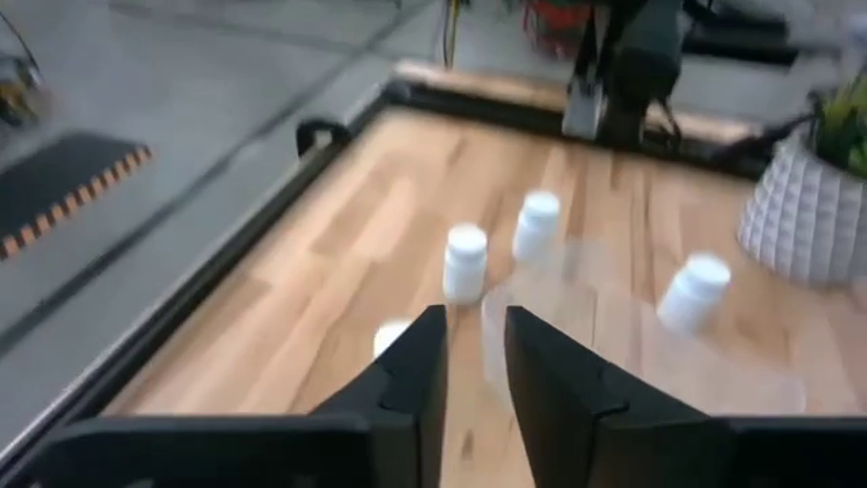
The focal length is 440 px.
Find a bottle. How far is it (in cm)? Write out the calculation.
Location: (468, 239)
Edge pixels: (444, 262), (486, 265)
Span in pixels = sqrt((486 - 444)^2 + (265 - 262)^2) = 42 px
Actual span: about 4.0 cm
Depth = focal length * actual span / span in pixels = 440 * 4.0 / 42 = 41.9 cm
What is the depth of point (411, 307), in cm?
44.5
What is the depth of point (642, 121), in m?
0.65
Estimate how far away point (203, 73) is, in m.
3.28
